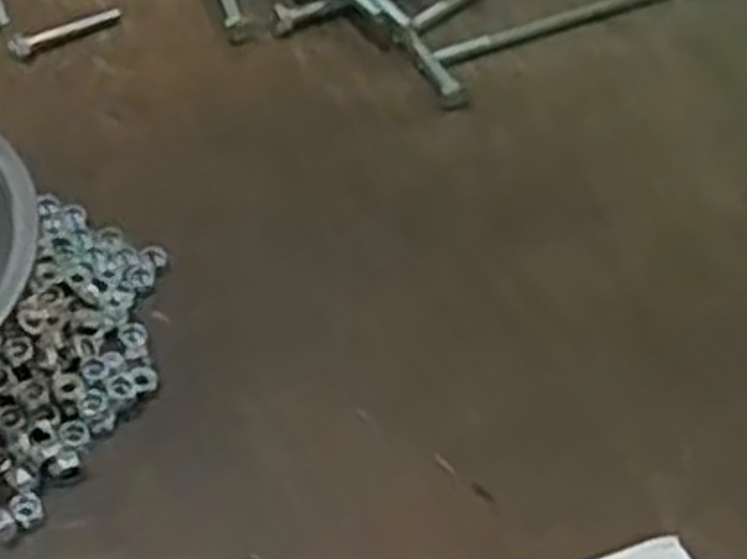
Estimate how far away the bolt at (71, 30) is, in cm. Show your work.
Opposite edges: (8, 50), (121, 18)
Actual span ≈ 6.4 cm
Span in the image = √((121 - 8)² + (50 - 18)²) = 117 px
Focal length ≈ 1200 px
Depth = focal length · actual span / span in the image = 1200 · 6.4 / 117 = 65.6 cm
